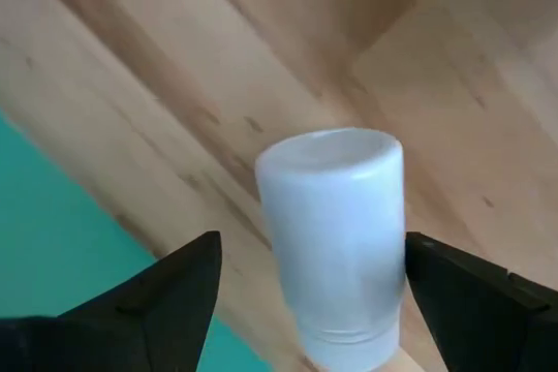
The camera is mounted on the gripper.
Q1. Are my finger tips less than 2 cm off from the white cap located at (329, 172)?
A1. No

